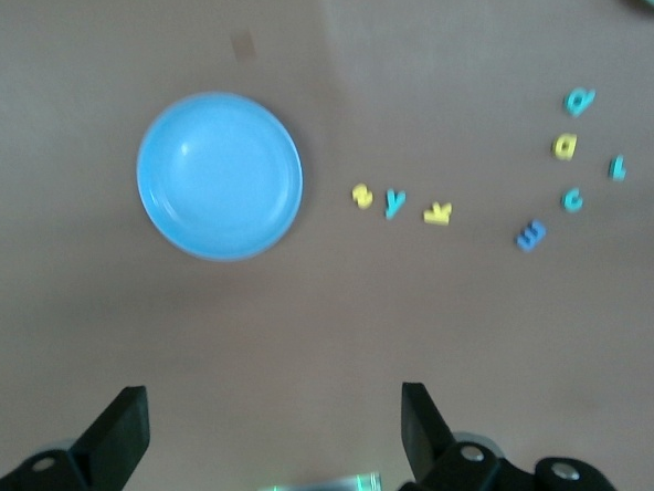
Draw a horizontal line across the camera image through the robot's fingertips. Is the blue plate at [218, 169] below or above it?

Above

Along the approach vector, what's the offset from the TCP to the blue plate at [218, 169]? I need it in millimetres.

About 380 mm

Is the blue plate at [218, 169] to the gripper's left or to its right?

Left

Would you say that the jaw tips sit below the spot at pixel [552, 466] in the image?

No

